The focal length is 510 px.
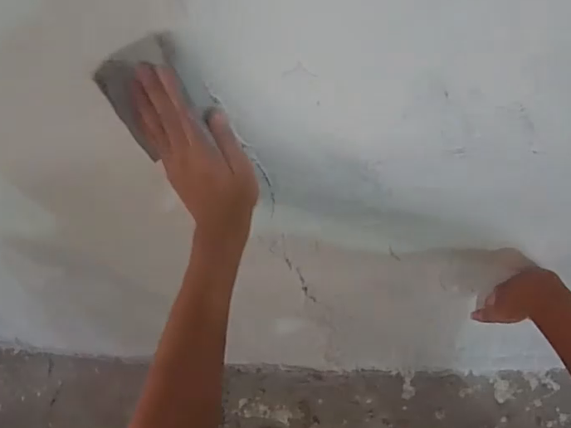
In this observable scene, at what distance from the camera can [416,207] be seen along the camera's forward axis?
1.650 ft

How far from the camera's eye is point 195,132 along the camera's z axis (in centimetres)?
43.4

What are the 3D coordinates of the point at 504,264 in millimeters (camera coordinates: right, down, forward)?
(258, 60, 564)

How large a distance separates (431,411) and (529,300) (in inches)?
15.47

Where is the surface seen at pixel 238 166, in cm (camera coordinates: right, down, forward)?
(-4.1, -4.1, 44.4)

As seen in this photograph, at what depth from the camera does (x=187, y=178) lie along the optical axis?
0.451 metres

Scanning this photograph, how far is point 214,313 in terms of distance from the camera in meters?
0.405

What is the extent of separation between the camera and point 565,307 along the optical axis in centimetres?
43.9

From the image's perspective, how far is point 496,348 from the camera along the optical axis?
798 mm

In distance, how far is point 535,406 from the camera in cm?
74.2

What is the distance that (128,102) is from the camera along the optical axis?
43.0 cm

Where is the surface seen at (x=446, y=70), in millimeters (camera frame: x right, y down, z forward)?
(122, -112, 370)

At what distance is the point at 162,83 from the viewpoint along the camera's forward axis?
1.357 feet
